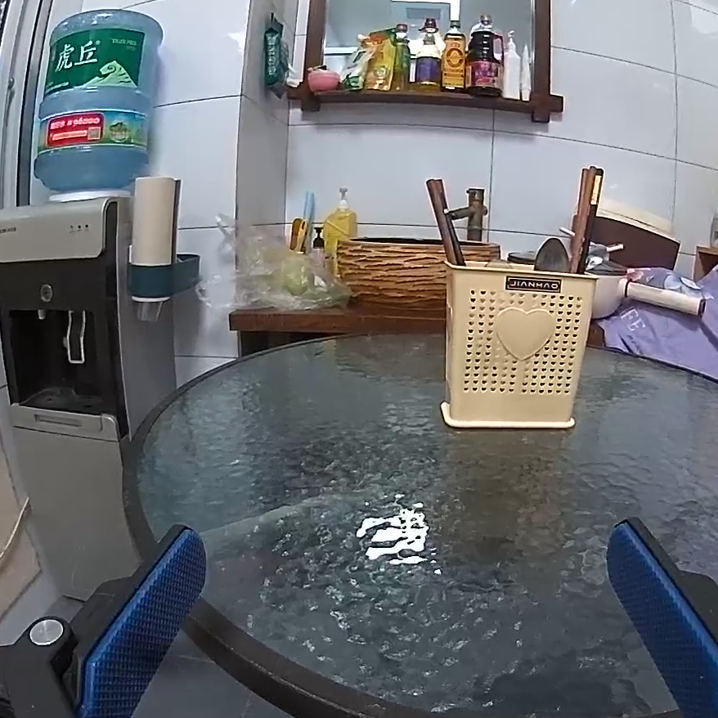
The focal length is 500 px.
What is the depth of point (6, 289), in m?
0.770
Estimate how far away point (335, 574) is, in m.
0.277
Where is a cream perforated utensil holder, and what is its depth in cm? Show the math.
Location: (518, 353)
Endpoints: (446, 344), (585, 349)
Span in the image = sqrt((585 - 446)**2 + (349 - 344)**2) = 139 px
Real span ~ 13.7 cm
Distance from the camera = focal length * real span / span in the image = 500 * 13.7 / 139 = 49.3 cm
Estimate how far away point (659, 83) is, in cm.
123.7
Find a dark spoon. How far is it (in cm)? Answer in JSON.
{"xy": [549, 253], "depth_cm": 49.5}
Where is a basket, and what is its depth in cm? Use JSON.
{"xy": [401, 268], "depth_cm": 102.1}
